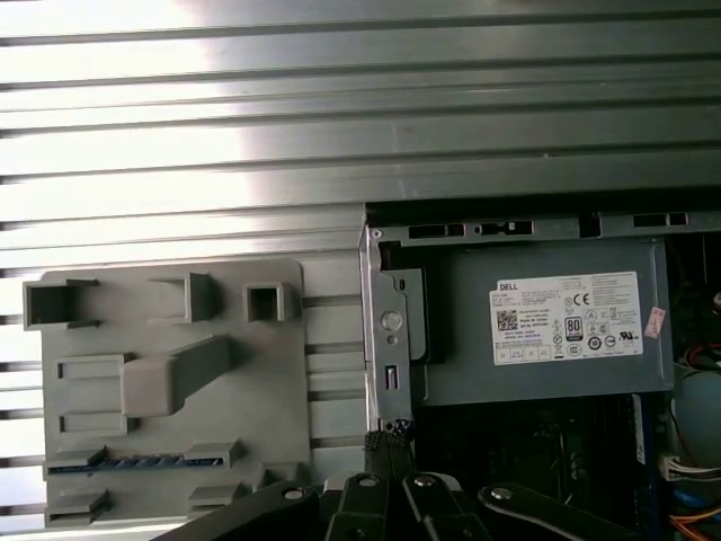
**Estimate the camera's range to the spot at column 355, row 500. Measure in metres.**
0.103

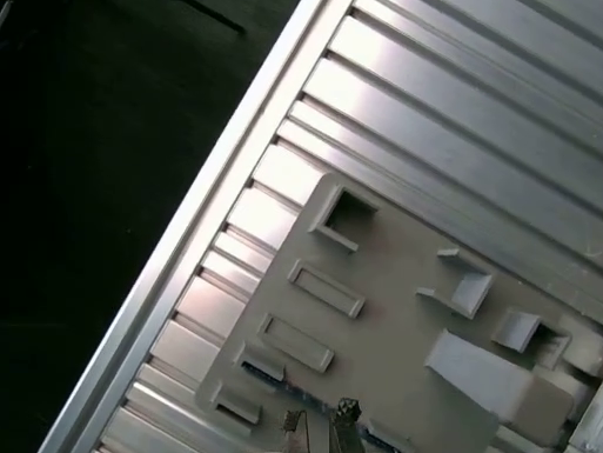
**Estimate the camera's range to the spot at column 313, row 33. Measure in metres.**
0.378

